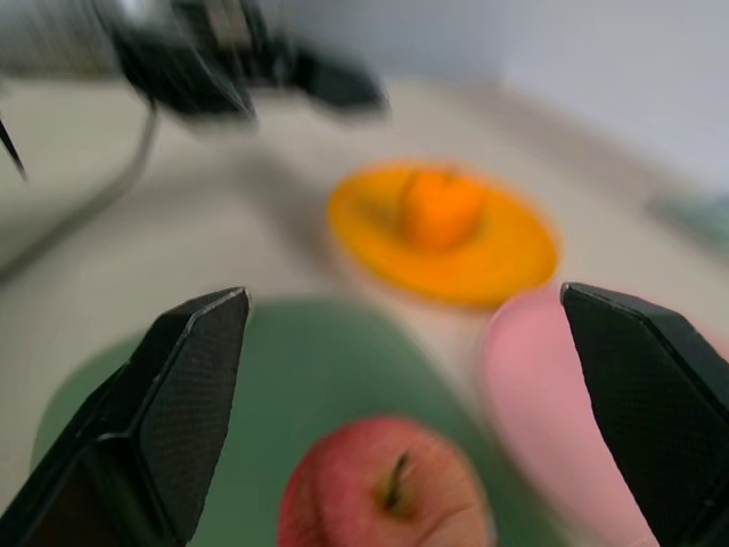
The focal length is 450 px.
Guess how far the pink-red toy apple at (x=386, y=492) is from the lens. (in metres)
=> 0.153 m
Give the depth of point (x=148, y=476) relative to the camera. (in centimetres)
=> 5.9 cm
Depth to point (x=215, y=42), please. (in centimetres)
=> 22.4 cm
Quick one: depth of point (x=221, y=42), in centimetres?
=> 22.5 cm
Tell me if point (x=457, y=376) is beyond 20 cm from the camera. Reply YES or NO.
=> YES
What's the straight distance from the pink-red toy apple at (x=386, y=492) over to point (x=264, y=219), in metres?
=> 0.267 m
